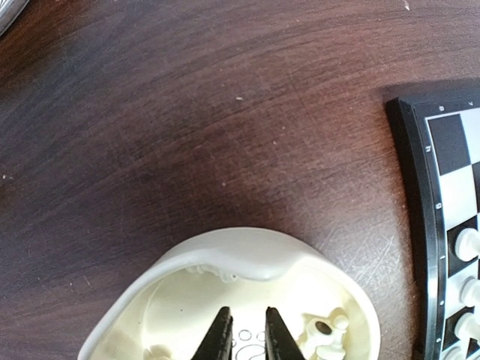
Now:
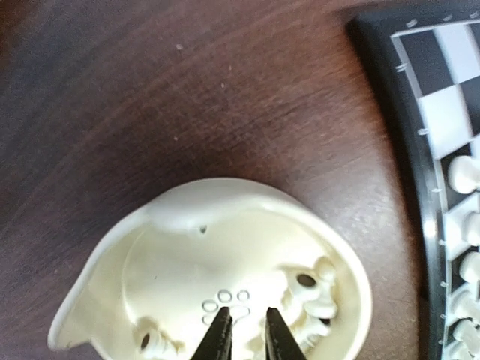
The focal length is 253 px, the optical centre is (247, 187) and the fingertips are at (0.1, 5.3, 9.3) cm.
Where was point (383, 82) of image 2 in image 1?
[411, 159]
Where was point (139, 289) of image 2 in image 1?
[162, 319]
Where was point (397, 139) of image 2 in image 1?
[414, 209]
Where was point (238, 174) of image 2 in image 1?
[276, 226]
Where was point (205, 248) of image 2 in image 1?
[233, 290]
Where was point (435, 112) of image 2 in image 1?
[451, 189]
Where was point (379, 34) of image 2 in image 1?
[414, 116]
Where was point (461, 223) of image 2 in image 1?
[460, 286]
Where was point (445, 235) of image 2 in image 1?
[445, 297]
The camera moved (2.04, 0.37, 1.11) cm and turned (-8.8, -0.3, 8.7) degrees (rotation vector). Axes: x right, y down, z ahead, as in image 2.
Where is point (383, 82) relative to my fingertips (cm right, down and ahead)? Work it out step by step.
Match in image 1: (411, 159)
Lens distortion: too large to triangulate
Depth ≈ 9.6 cm
Right of the camera ≈ 6.2 cm
Down from the camera ≈ -4.8 cm
Offset = (right, down, depth) − fingertips = (6.2, -4.8, 9.6) − (0.1, 5.3, 9.3) = (6.1, -10.1, 0.3) cm
Would closing now pinch that exact spot? no
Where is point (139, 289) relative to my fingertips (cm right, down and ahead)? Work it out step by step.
Match in image 1: (162, 319)
Lens distortion: too large to triangulate
Depth ≈ 11.4 cm
Right of the camera ≈ -5.5 cm
Down from the camera ≈ 5.2 cm
Offset = (right, down, depth) − fingertips = (-5.5, 5.2, 11.4) − (0.1, 5.3, 9.3) = (-5.6, -0.1, 2.1) cm
Would closing now pinch that exact spot? no
